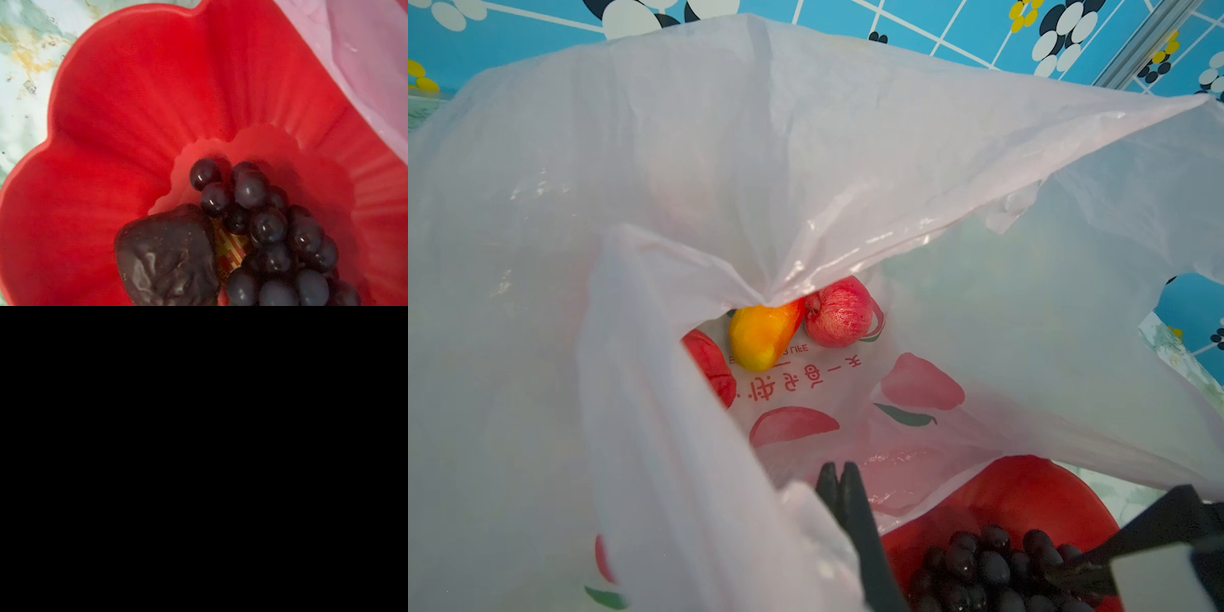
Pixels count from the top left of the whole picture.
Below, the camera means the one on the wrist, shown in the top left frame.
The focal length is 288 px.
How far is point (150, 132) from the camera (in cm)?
16.9
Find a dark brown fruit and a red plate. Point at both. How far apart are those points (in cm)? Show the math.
Dark brown fruit: pixel (166, 267), depth ≈ 12.9 cm
Red plate: pixel (135, 101), depth ≈ 15.7 cm
Offset in the image plane ≈ 7.9 cm
Depth offset = 15.7 - 12.9 = 2.8 cm
Distance = √(offset in the image plane² + depth offset²) = √(7.9² + 2.8²) = 8.4 cm
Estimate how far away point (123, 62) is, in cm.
14.2
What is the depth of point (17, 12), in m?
0.187
